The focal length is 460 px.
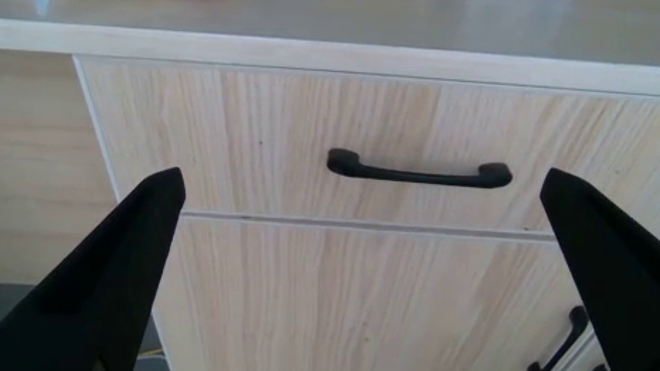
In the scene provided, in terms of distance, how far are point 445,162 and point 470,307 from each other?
18.4cm

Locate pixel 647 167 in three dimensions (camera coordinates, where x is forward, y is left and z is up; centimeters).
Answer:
(32.5, -22.1, 1.2)

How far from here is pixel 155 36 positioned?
264mm

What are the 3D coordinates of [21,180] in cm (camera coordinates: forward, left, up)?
(100.2, 65.9, 1.0)

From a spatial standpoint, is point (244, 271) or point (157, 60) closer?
point (157, 60)

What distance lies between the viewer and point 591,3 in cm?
36.2

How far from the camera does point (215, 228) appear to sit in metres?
0.370

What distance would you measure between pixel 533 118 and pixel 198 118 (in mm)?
212

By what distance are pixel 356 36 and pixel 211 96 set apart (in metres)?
0.095

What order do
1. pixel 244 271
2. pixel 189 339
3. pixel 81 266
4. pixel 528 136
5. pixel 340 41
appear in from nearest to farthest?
pixel 81 266 < pixel 340 41 < pixel 528 136 < pixel 244 271 < pixel 189 339

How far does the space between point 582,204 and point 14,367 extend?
114 millimetres

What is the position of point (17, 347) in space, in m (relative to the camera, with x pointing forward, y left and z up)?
(0.069, 0.047, -0.024)

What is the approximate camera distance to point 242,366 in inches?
20.61

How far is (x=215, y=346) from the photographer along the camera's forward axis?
0.495 meters

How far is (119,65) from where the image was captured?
0.904 ft

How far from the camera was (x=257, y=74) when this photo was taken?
27.8 centimetres

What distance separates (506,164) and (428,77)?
0.092 m

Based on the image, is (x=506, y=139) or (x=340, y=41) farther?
(x=506, y=139)

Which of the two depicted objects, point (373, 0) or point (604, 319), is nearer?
point (604, 319)

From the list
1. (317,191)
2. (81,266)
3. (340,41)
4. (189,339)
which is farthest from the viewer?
(189,339)

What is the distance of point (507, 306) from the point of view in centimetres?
43.7

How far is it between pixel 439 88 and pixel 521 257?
0.184m

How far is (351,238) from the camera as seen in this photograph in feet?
1.234
